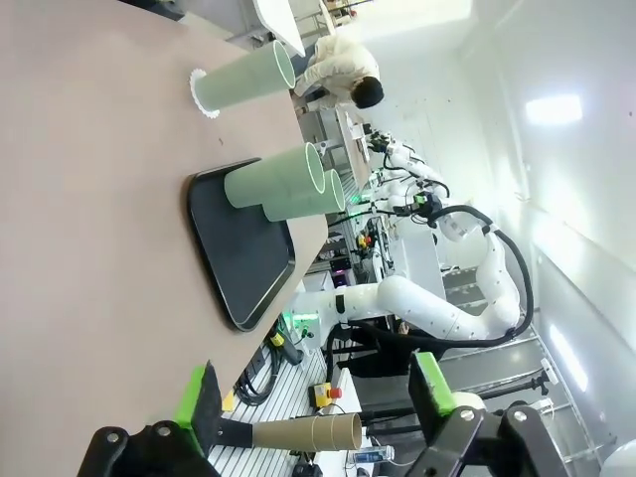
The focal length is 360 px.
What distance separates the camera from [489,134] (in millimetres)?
4438

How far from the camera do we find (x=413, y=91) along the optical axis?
15.768ft

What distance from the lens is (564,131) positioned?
8.321ft

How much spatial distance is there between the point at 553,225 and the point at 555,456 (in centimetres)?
389.8

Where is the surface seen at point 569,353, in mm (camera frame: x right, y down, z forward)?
(2613, 1137, 2915)

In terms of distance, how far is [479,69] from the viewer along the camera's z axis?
404.7 cm

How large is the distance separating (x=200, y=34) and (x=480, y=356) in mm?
4196

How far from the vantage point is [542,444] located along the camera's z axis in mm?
70

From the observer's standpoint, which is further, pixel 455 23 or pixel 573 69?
pixel 455 23

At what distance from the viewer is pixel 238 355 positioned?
0.537 metres

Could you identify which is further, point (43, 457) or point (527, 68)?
point (527, 68)

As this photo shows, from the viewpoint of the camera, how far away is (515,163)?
381.7cm

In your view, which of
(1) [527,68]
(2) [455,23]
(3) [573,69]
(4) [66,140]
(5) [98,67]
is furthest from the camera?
(2) [455,23]

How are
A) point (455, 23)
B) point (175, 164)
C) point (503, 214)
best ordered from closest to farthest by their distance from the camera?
point (175, 164)
point (455, 23)
point (503, 214)

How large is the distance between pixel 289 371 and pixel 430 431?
99.5 centimetres

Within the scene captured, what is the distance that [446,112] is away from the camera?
477.8 cm

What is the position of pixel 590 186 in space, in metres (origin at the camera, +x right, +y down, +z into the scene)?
(2.275, -0.460, 2.330)

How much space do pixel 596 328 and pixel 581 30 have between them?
249.0 centimetres

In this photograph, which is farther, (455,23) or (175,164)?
(455,23)

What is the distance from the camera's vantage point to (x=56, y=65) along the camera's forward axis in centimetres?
28.3

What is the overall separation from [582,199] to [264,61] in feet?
10.196

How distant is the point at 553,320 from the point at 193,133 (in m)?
4.157

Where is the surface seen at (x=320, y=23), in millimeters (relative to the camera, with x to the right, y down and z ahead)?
(64, -2418, 3484)
